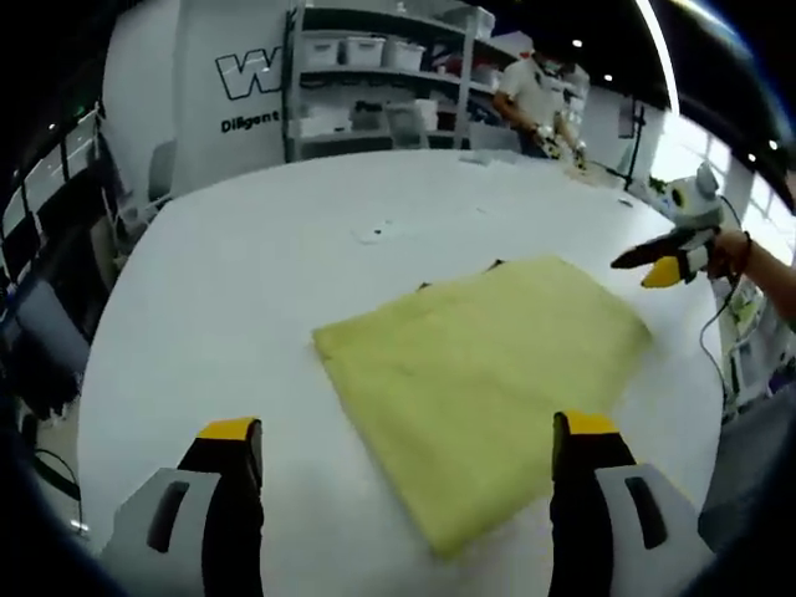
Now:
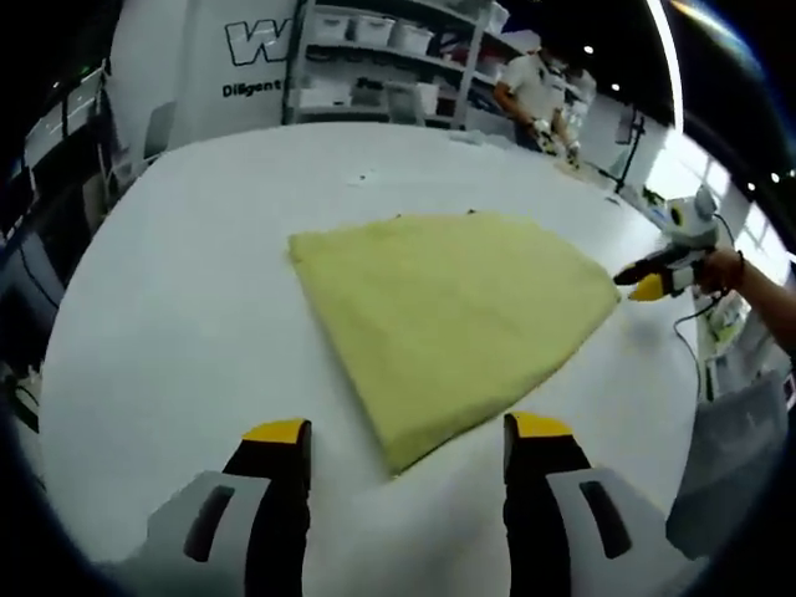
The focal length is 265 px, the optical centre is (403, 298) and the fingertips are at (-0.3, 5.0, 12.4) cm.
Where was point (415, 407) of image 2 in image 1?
[457, 506]
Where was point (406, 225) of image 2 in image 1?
[433, 298]
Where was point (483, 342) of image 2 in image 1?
[519, 427]
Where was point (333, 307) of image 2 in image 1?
[372, 412]
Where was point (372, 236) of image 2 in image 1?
[400, 318]
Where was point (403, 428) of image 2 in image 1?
[446, 525]
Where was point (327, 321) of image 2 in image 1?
[367, 429]
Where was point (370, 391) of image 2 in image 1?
[415, 495]
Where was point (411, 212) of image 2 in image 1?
[436, 276]
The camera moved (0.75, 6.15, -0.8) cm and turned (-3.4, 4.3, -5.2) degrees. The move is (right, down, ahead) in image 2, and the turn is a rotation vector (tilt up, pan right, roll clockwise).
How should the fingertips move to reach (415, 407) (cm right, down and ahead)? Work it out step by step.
In image 1: (457, 506)
Lens distortion: too large to triangulate
Depth ≈ 14.1 cm
Right of the camera ≈ 0.7 cm
Down from the camera ≈ 6.2 cm
Offset = (right, down, depth) − fingertips = (0.7, 6.2, 14.1) − (-0.3, 5.0, 12.4) = (1.0, 1.2, 1.7) cm
Would the fingertips close on that exact spot? no
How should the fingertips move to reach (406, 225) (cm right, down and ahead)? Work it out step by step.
In image 1: (433, 298)
Lens distortion: small
With the camera's turn undone = (433, 298) rotated by (3.4, -4.3, 5.2) degrees = (414, 284)
Shift in y = 284 − 225 = 59 px
Pixels from centre = 284 − 298 = -14 px
Depth = (focal length × move down − pixels from centre × move ahead) ÷ shift = (265 × 6.15 − (-14) × (-0.8)) ÷ 59 = (1629.75 − 11.2) ÷ 59 = 1618.55 ÷ 59 = 27.4 cm
Right of the camera ≈ 0.2 cm
Down from the camera ≈ -7.7 cm
Offset = (right, down, depth) − fingertips = (0.2, -7.7, 27.4) − (-0.3, 5.0, 12.4) = (0.5, -12.7, 15.0) cm
Would the fingertips close on that exact spot? no
